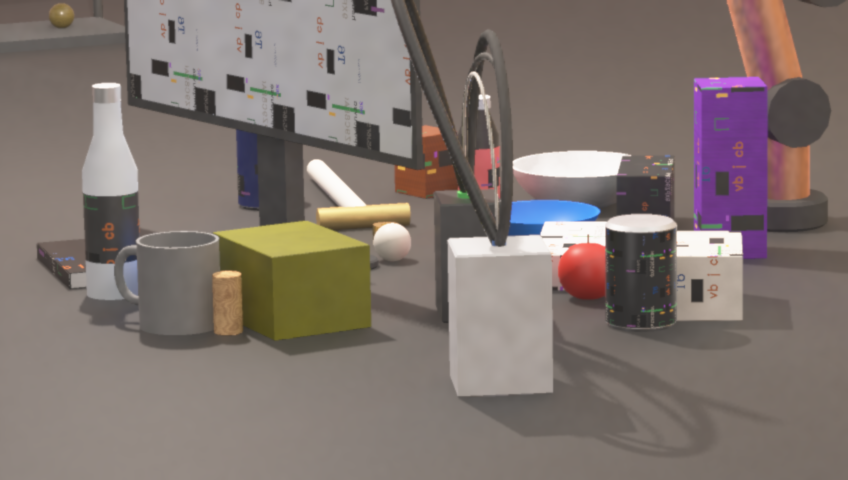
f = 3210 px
> Depth check: which is nearer the camera, the mug near (172, 281) or the hammer near (351, 204)?
The mug
> Along the viewing direction, how far away is the ball near (392, 242)? In feet, please.
11.9 feet
> I'd like to know which is nearer the camera: the spot at pixel (470, 249) or the spot at pixel (330, 143).
The spot at pixel (470, 249)
